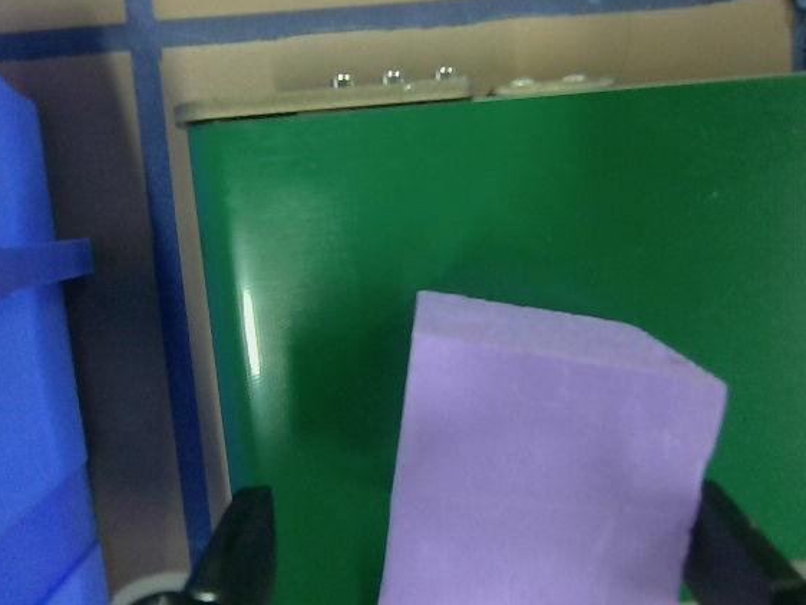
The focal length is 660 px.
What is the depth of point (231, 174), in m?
0.18
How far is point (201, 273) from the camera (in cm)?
25.1
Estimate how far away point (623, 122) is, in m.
0.18
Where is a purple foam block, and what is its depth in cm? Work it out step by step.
Pixel: (557, 433)
Endpoints: (398, 447), (698, 485)
Size in the image = √((698 − 398)² + (485 − 447)²) = 302 px
True size ≈ 6.0 cm
Distance from the camera = focal length × true size / size in the image = 660 × 6.0 / 302 = 13.1 cm
